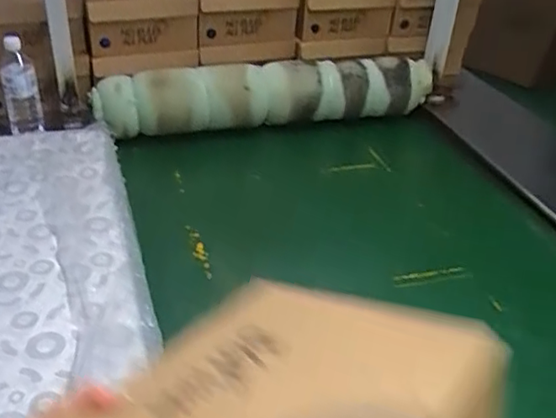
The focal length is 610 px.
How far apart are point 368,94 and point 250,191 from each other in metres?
0.400

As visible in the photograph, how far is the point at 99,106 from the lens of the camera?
1296 millimetres

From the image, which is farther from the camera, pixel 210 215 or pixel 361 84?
pixel 361 84

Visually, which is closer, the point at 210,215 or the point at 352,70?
the point at 210,215

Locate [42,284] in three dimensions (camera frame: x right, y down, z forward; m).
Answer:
(-0.335, 0.108, 0.851)

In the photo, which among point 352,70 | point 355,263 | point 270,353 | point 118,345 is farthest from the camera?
point 352,70

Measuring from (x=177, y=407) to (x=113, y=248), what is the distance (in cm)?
51.9

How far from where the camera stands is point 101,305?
0.812m

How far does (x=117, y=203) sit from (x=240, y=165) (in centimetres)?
34.8

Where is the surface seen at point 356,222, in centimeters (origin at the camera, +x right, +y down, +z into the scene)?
(15.3, 2.7, 122.2)

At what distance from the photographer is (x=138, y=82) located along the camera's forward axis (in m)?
1.329

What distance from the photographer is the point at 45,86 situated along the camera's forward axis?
134.7 cm

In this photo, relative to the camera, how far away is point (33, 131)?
129.7 centimetres

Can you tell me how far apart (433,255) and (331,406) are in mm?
687

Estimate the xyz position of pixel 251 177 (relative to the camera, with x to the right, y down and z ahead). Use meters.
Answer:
(-0.057, -0.067, 1.283)

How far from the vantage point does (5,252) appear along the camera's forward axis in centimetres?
93.0

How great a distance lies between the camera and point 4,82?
1215 mm

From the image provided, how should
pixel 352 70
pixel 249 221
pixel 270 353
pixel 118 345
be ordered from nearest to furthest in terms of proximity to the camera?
pixel 270 353 → pixel 118 345 → pixel 249 221 → pixel 352 70

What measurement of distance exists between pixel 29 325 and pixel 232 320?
367mm

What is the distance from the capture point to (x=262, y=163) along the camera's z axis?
4.305ft

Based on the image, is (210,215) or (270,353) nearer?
(270,353)

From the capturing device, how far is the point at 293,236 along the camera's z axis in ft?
4.140

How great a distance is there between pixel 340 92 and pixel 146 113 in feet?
1.398
